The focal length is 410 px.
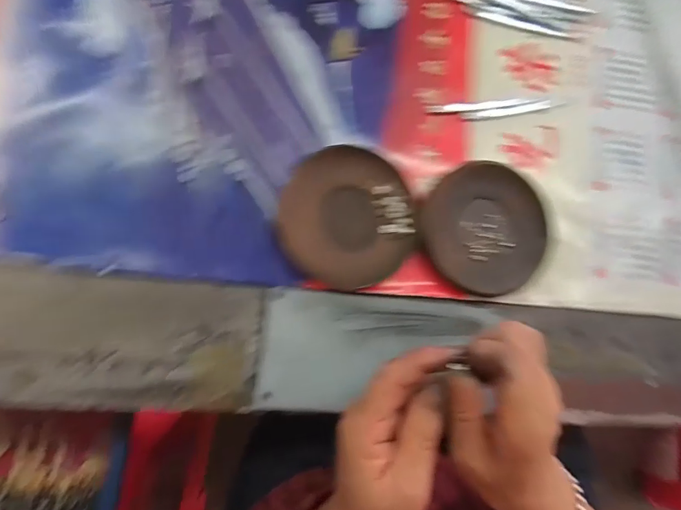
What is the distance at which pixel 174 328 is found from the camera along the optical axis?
328mm

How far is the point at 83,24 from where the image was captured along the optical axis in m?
0.341

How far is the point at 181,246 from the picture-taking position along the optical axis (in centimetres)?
33.1

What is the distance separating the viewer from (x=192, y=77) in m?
0.347

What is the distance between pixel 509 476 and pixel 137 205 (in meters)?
0.319

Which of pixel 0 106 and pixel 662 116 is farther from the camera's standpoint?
pixel 662 116

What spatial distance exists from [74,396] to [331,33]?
364 mm

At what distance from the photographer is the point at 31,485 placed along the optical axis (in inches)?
17.88

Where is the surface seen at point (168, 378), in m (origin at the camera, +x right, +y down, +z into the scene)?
(-0.136, 0.098, 0.326)

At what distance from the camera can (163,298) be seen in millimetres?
326

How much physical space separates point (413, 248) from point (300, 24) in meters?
0.222

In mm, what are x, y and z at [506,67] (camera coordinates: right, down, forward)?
(158, -178, 392)

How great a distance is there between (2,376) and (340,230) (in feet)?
0.916

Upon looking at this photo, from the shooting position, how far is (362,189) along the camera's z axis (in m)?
0.349

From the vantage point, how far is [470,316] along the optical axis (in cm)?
35.2

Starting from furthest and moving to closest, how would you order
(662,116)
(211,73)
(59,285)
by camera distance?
(662,116) > (211,73) > (59,285)

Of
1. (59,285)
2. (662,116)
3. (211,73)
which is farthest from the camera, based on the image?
(662,116)

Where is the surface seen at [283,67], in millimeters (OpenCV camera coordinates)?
(-49, -162, 356)

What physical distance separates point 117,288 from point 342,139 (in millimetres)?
218

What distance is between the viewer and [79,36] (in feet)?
1.111

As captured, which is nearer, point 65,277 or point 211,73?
point 65,277

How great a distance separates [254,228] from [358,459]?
0.192 m

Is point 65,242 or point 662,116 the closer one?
point 65,242
